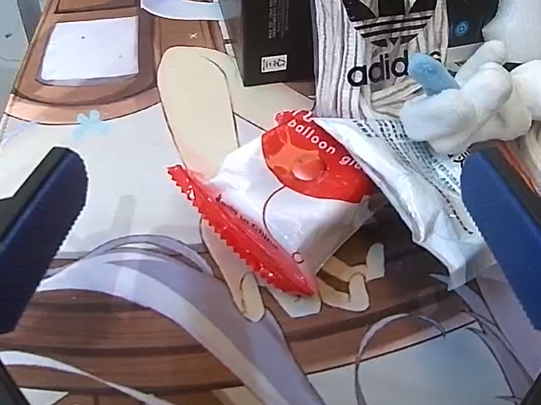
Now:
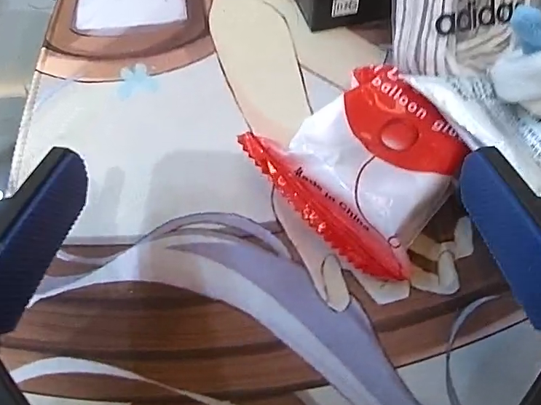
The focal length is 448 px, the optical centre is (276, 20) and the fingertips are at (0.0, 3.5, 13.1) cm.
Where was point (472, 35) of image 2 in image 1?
[387, 85]
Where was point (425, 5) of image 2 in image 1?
[340, 59]
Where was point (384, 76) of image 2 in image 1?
[299, 119]
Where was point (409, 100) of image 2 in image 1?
[320, 139]
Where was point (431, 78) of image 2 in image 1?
[341, 120]
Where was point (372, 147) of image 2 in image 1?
[283, 178]
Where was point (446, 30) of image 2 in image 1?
[358, 81]
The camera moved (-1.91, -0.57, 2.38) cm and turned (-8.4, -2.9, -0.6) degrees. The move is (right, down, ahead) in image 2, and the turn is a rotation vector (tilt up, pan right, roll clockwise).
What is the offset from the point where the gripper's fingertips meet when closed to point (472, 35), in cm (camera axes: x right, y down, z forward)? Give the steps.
Match in image 1: (387, 85)
Lens distortion: too large to triangulate
Depth ≈ 15.5 cm
Right of the camera ≈ 7.3 cm
Down from the camera ≈ 0.6 cm
Offset = (right, down, depth) − fingertips = (7.3, 0.6, 15.5) − (0.0, 3.5, 13.1) = (7.3, -2.9, 2.4) cm
Would the fingertips close on that exact spot? no
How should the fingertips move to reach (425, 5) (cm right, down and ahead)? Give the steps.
Match in image 1: (340, 59)
Lens distortion: too large to triangulate
Depth ≈ 15.0 cm
Right of the camera ≈ 5.2 cm
Down from the camera ≈ -0.5 cm
Offset = (right, down, depth) − fingertips = (5.2, -0.5, 15.0) − (0.0, 3.5, 13.1) = (5.2, -4.0, 1.9) cm
Would the fingertips close on that exact spot? no
